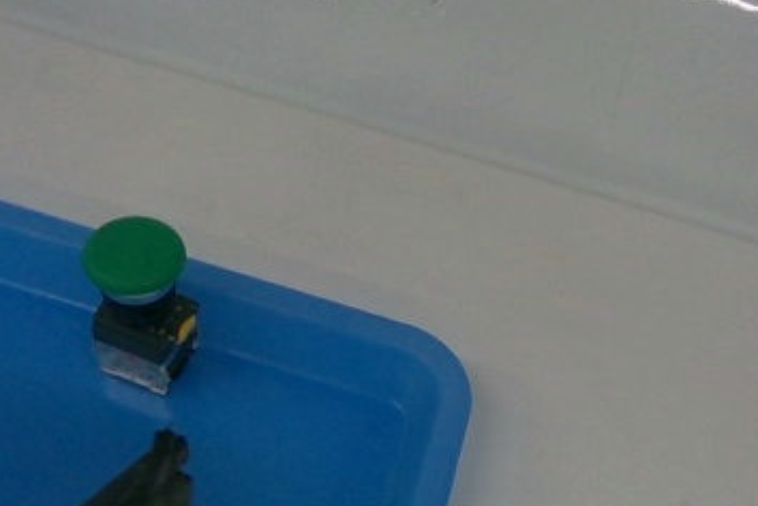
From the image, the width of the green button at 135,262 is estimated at 0.04 m.
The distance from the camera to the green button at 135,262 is 0.32 m.
